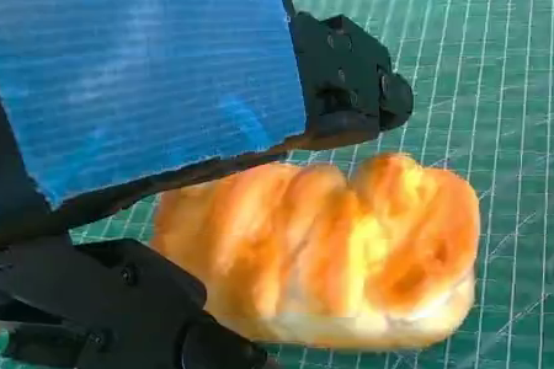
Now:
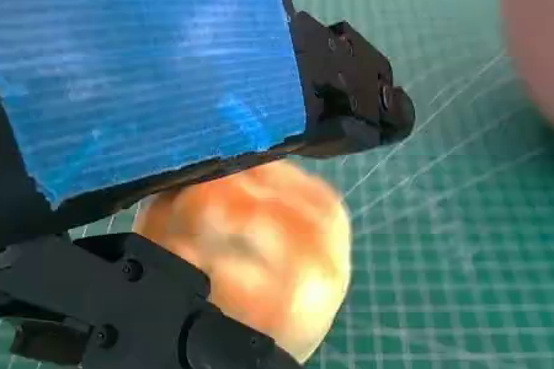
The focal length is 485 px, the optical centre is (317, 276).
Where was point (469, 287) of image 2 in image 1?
out of view
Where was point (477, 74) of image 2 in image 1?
out of view
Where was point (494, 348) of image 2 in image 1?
out of view
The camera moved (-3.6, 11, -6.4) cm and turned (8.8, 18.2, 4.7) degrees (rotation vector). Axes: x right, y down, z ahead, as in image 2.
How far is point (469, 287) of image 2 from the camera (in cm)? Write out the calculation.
Match in image 1: out of view, so can't triangulate
Depth ~ 18.1 cm
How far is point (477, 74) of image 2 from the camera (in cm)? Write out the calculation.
Match in image 1: out of view, so can't triangulate
Depth ~ 26.5 cm
